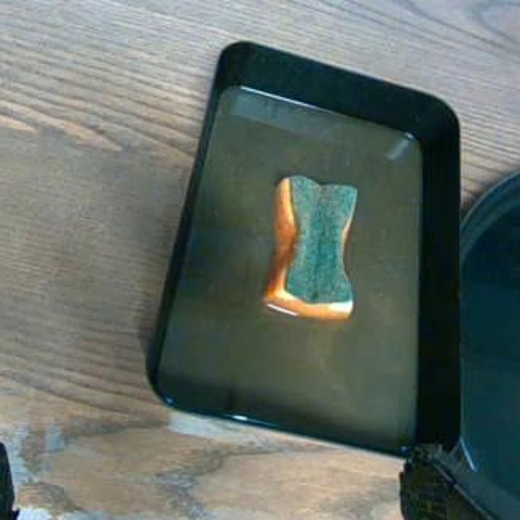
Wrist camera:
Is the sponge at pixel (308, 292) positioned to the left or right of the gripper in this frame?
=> right
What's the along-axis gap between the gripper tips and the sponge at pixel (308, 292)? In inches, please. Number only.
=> 8.6
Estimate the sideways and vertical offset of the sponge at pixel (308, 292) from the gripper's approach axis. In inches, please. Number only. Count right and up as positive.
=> [2.5, -2.9]
